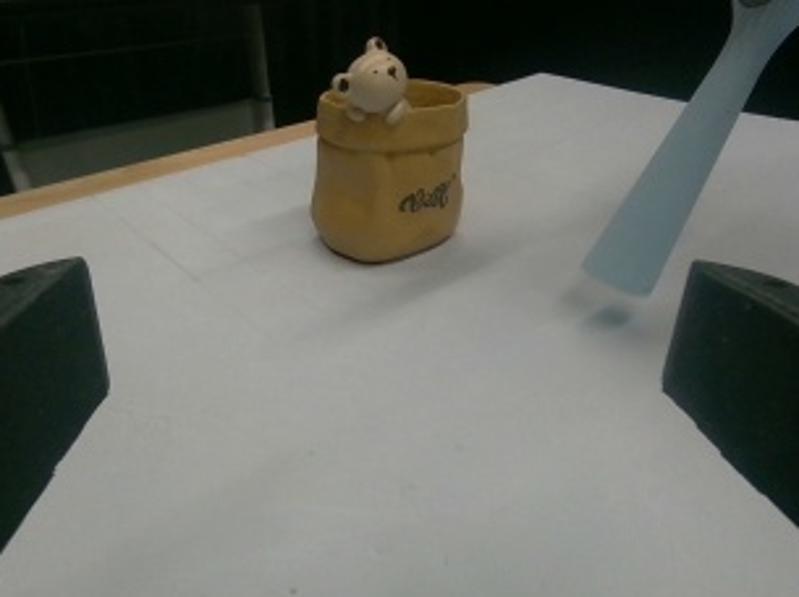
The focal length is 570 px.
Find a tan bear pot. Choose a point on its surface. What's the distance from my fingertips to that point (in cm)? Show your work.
Where the fingertips would meet: at (382, 290), depth ~ 10.8 cm
Tan bear pot: at (389, 189), depth ~ 27.8 cm
Ahead = object depth - fingertip depth = 27.8 - 10.8 = 17.0 cm
Right of the fingertips ~ 1.1 cm
Down from the fingertips ~ -5.7 cm
Distance = sqrt(ahead**2 + right**2 + down**2) = sqrt(17.0**2 + 1.1**2 + (-5.7)**2) = 18.0 cm
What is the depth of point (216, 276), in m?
0.295
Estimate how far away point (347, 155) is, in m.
0.276
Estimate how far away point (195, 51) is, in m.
1.662
